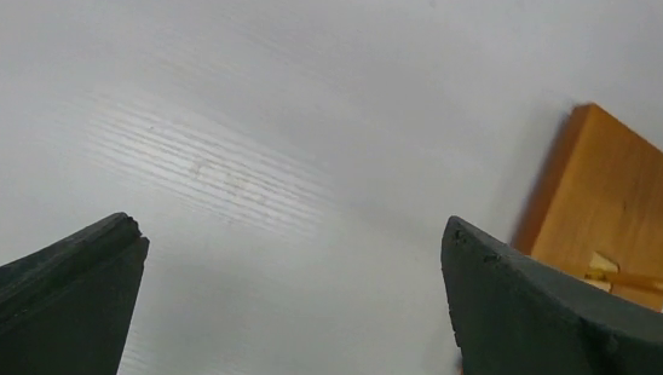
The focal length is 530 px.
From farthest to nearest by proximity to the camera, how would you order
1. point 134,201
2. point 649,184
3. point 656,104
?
1. point 656,104
2. point 649,184
3. point 134,201

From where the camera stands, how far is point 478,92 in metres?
0.390

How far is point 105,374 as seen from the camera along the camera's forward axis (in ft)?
0.402

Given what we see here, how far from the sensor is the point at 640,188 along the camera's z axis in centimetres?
39.4

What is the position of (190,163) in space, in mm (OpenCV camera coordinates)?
(-92, -15, 336)

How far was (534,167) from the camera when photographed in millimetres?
397

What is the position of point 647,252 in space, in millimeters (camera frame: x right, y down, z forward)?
(229, 47, 392)

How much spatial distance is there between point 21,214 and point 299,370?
0.199 meters

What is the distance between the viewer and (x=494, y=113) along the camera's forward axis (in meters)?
0.392

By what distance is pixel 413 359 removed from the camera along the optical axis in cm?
36.4

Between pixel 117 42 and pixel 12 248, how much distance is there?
5.64 inches

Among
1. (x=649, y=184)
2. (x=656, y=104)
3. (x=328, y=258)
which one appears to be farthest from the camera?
(x=656, y=104)

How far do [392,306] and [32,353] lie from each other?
29.3 centimetres

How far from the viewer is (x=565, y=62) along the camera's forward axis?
41.0 centimetres

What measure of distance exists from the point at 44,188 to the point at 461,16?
1.025 ft

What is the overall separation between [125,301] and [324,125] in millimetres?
241

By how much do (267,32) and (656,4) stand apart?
0.325 m

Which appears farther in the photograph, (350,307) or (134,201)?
(350,307)

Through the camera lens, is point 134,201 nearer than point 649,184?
Yes

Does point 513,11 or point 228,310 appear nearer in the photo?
point 228,310

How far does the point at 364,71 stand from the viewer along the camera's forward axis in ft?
1.212

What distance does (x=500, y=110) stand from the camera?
15.47 inches

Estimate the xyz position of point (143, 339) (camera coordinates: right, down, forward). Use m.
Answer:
(-0.117, 0.094, 0.322)
